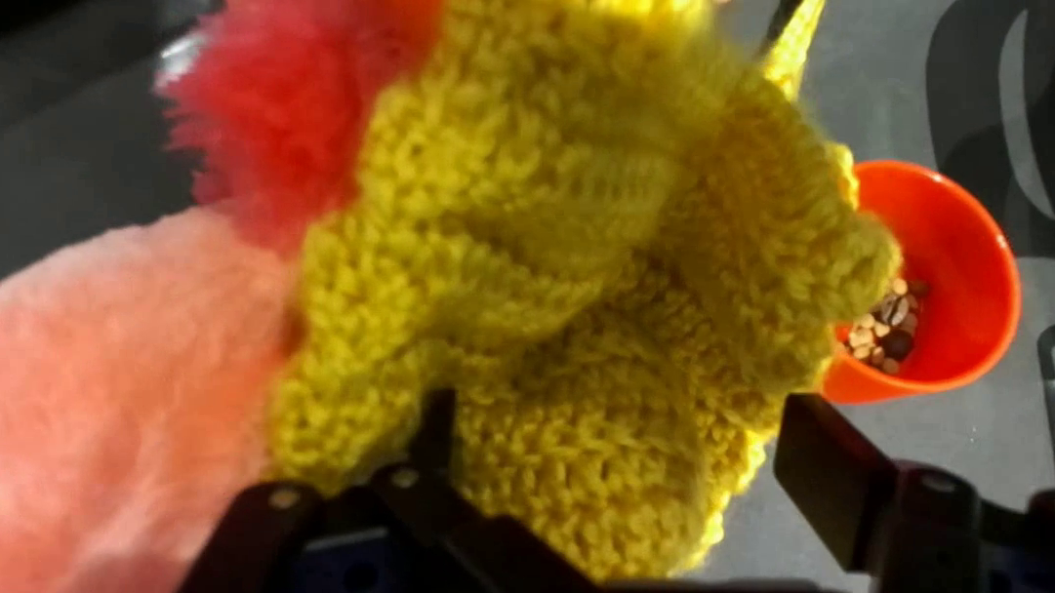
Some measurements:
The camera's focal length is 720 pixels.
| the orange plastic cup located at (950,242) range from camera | 20.2 cm |
